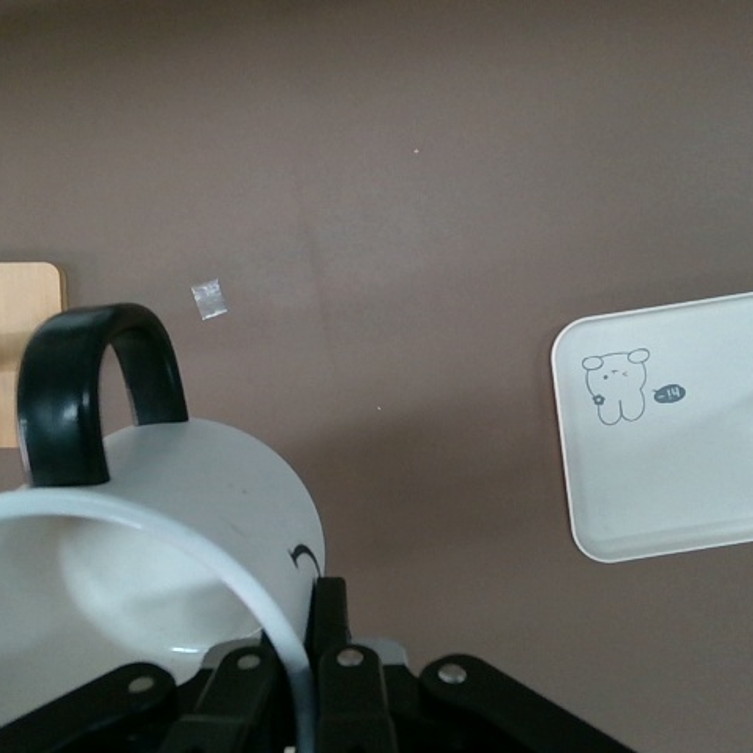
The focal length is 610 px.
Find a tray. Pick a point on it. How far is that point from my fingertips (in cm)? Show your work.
Where the fingertips would meet: pixel (313, 612), depth ≈ 16.4 cm
Tray: pixel (676, 396), depth ≈ 53.1 cm
Ahead = object depth - fingertip depth = 53.1 - 16.4 = 36.7 cm
Right of the fingertips ≈ 29.6 cm
Down from the fingertips ≈ -5.1 cm
Straight-line distance = √(ahead² + right² + down²) = √(36.7² + 29.6² + (-5.1)²) = 47.4 cm
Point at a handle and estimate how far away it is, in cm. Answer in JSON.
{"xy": [61, 360], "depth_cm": 11.6}
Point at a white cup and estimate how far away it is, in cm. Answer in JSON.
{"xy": [35, 589], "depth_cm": 16.5}
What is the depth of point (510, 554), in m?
0.55
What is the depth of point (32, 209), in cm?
51.6
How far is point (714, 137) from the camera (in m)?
0.51
